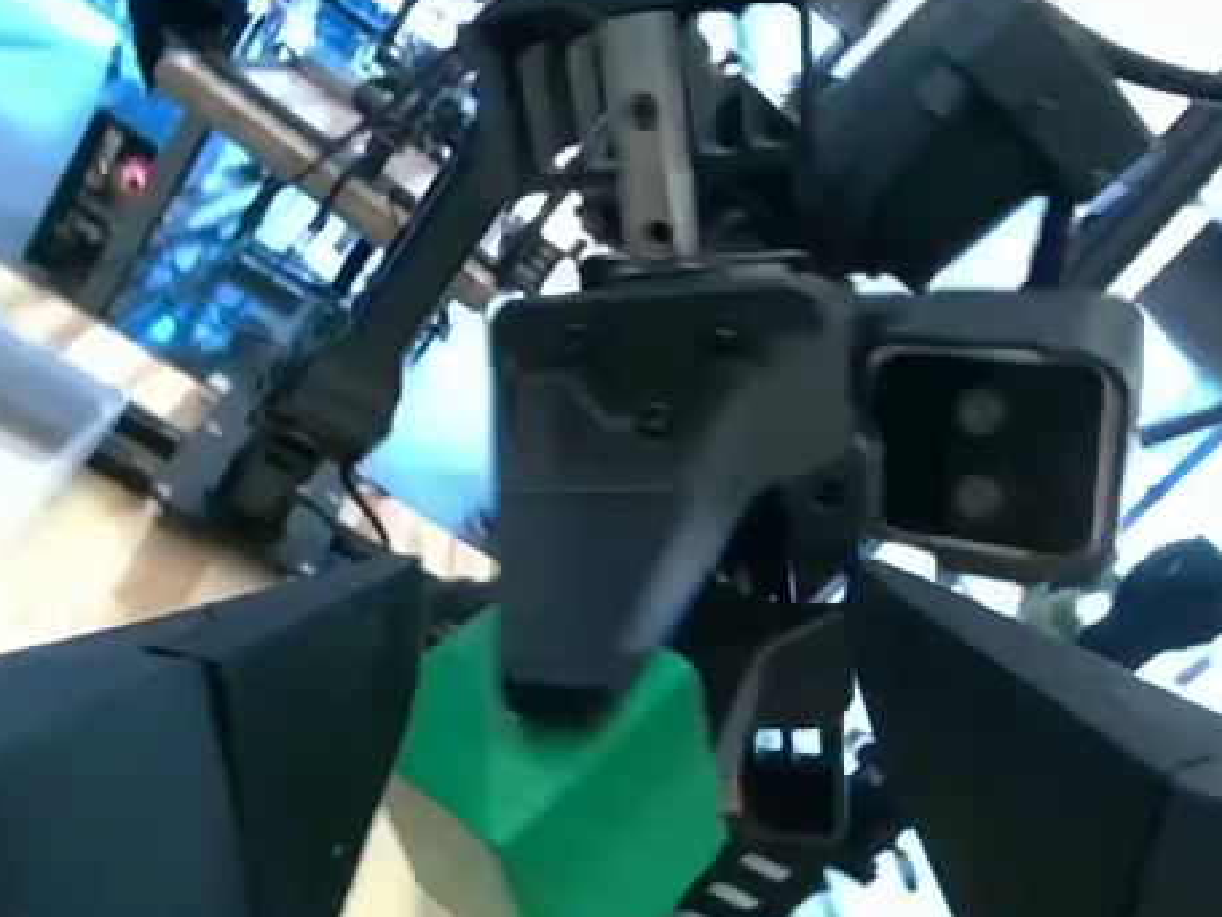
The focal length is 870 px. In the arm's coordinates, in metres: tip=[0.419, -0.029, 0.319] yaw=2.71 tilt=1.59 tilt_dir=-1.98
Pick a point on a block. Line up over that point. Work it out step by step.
Block: at (572, 762)
Spot straight below the gripper: (632, 602)
Offset right in the image ≈ 0.000 m
Offset up in the image ≈ -0.019 m
Image right, in the arm's axes = (cos(yaw), sin(yaw)) = (cos(2.71), sin(2.71)) = (-0.908, 0.418)
Image up, in the arm's axes = (-sin(yaw), cos(yaw)) = (-0.418, -0.908)
Move = offset right * image right + offset up * image up = 0.000 * (-0.908, 0.418) + (-0.019) * (-0.418, -0.908) = (0.008, 0.017) m
Target = tip + move = (0.419, -0.029) + (0.008, 0.017) = (0.427, -0.012) m
Distance to move = sqrt(0.008^2 + 0.017^2) = 0.019 m
Lined up before the move (within 0.02 m)? 0.019 < 0.02, so yes
